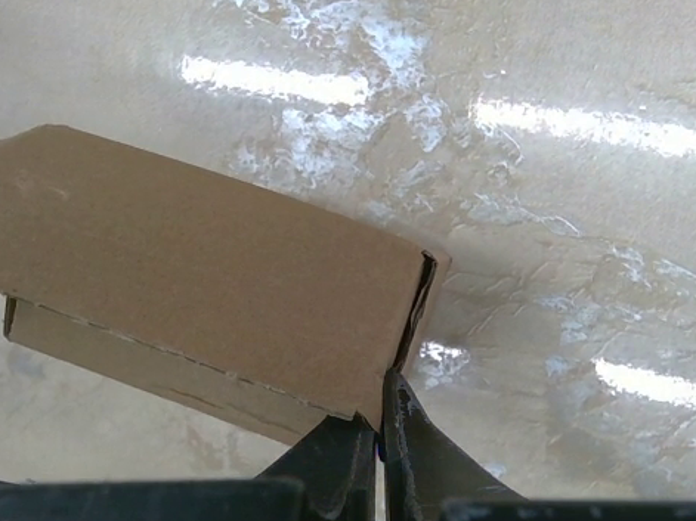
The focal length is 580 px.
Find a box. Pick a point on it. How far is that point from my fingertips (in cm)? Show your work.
Where the fingertips would meet: at (380, 386), depth ≈ 14.9 cm
Box: at (231, 298), depth ≈ 11.6 cm
Forward = object depth − fingertip depth = 11.6 − 14.9 = -3.3 cm
Right of the fingertips ≈ -2.9 cm
Down from the fingertips ≈ -2.1 cm
Total distance = √(forward² + right² + down²) = √((-3.3)² + (-2.9)² + (-2.1)²) = 4.9 cm
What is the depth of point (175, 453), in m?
0.29
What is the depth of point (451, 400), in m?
0.26
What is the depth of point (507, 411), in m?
0.25
